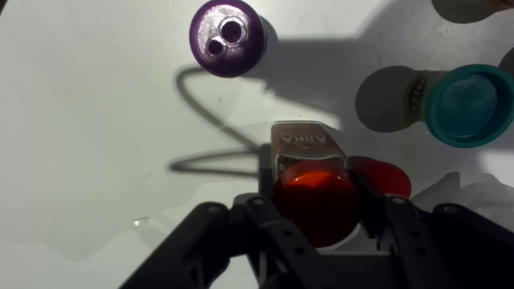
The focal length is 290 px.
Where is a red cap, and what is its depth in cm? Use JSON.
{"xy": [316, 197], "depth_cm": 14.4}
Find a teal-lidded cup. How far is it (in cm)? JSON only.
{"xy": [459, 98], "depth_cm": 18.1}
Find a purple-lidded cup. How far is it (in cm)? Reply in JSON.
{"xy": [227, 33], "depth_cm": 16.8}
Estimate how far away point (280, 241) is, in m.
0.092
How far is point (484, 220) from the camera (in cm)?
11.2
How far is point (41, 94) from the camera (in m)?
0.246
